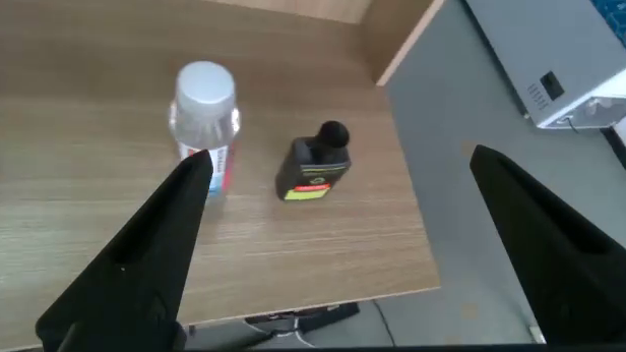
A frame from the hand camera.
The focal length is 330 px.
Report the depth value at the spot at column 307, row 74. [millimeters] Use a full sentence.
The spot at column 307, row 74 lies at roughly 492 millimeters from the camera.
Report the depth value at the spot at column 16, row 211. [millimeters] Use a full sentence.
The spot at column 16, row 211 lies at roughly 313 millimeters from the camera.
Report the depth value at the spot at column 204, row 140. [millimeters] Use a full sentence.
The spot at column 204, row 140 lies at roughly 216 millimeters from the camera.
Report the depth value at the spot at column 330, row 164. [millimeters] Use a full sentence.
The spot at column 330, row 164 lies at roughly 338 millimeters from the camera.
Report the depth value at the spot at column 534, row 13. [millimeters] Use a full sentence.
The spot at column 534, row 13 lies at roughly 1721 millimeters from the camera.
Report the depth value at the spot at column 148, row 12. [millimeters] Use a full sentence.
The spot at column 148, row 12 lies at roughly 441 millimeters from the camera.
